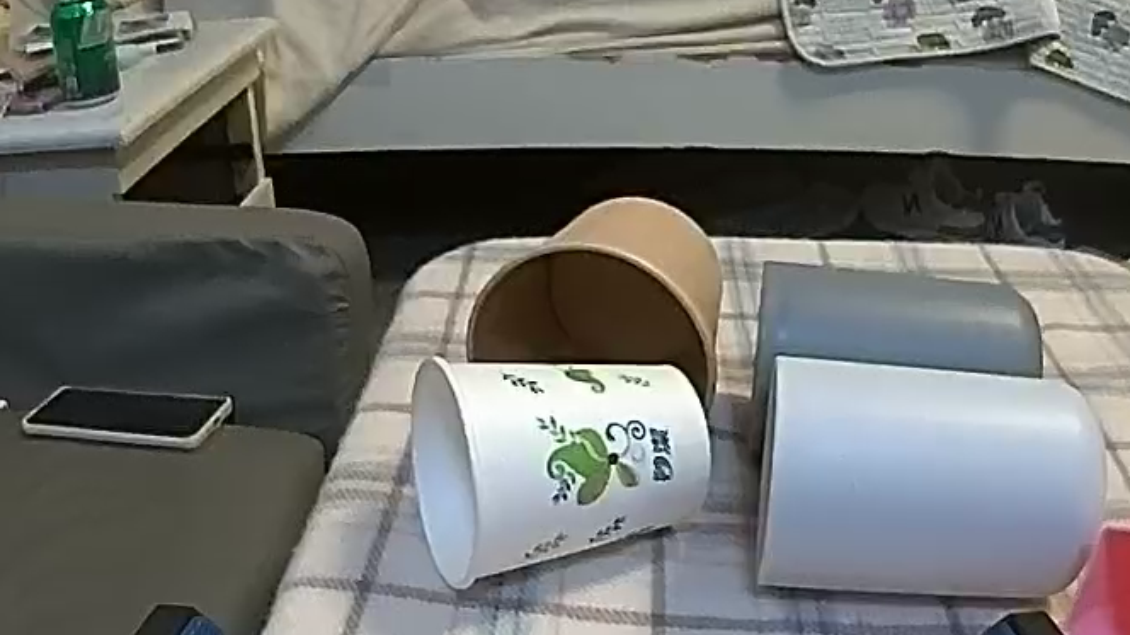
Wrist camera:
A grasp on the white cup at (528, 460) requires a jaw opening of about 5.7cm.
Measured end to end, the white cup at (528, 460) is approximately 9.7cm.
Weighing the brown paper cup at (622, 283) against the phone at (74, 412) for camera distance, the nearer is the brown paper cup.
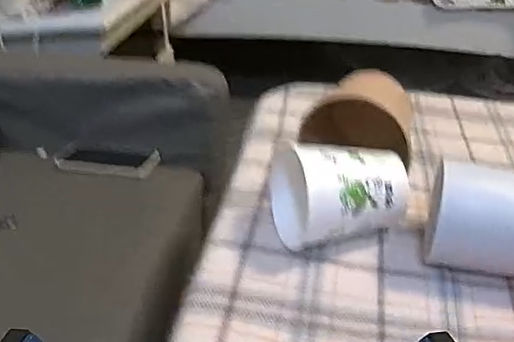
Weighing the white cup at (327, 193) against the phone at (76, 159) for camera distance, the nearer is the white cup.
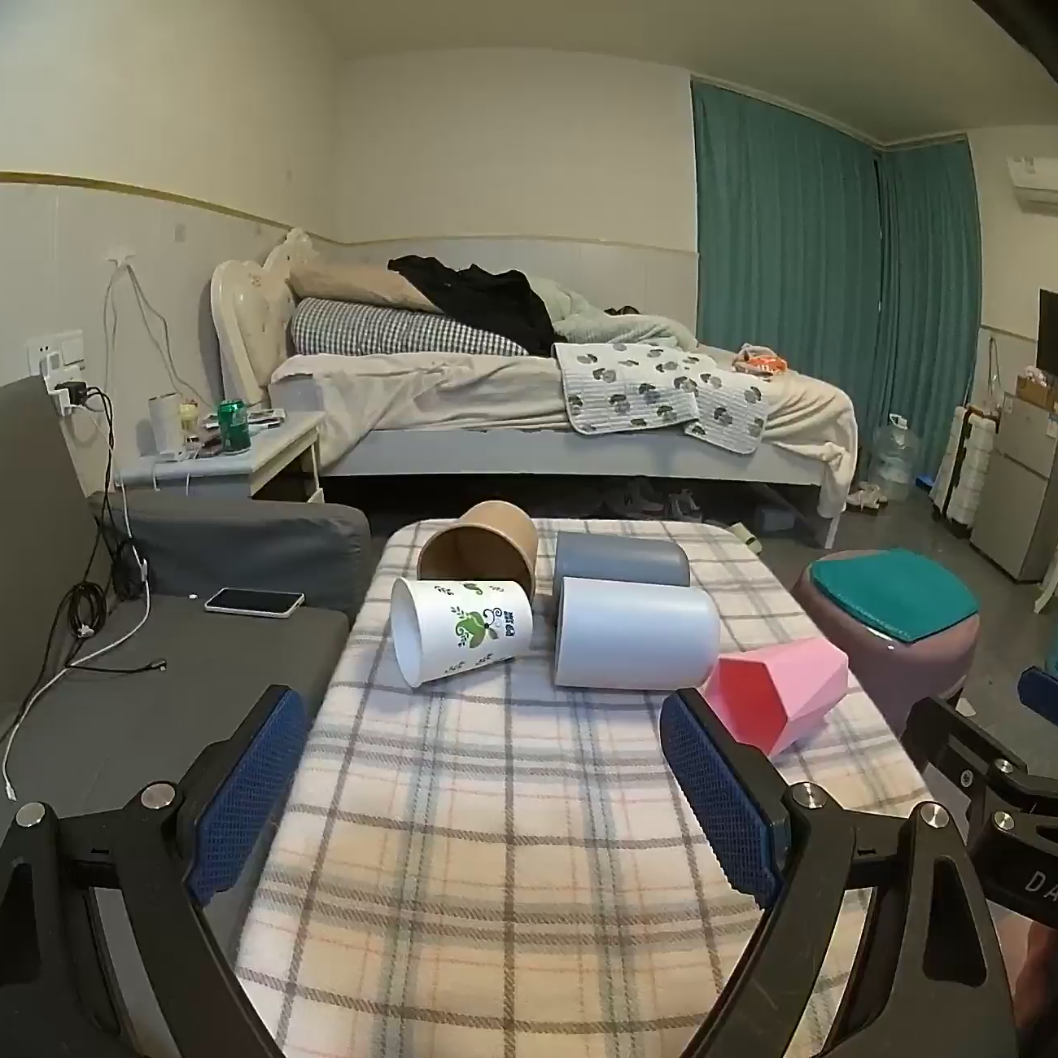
Weighing the white cup at (448, 626) against the brown paper cup at (492, 541) for camera distance, the nearer is the white cup.
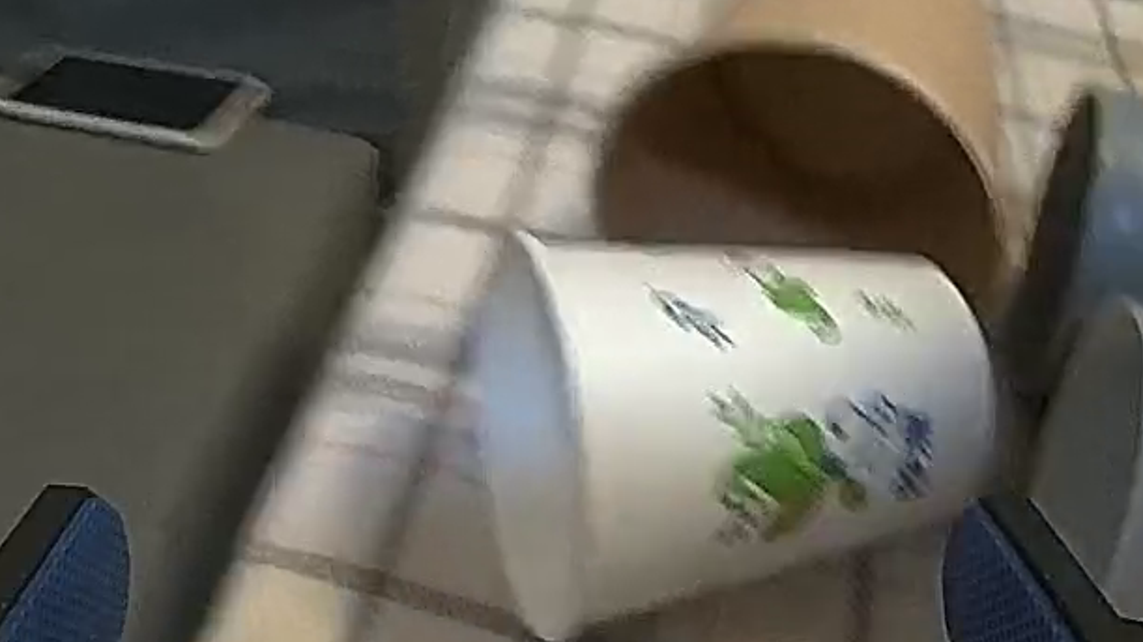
Weighing the white cup at (693, 418) against the brown paper cup at (839, 105) for camera distance, the nearer is the white cup.
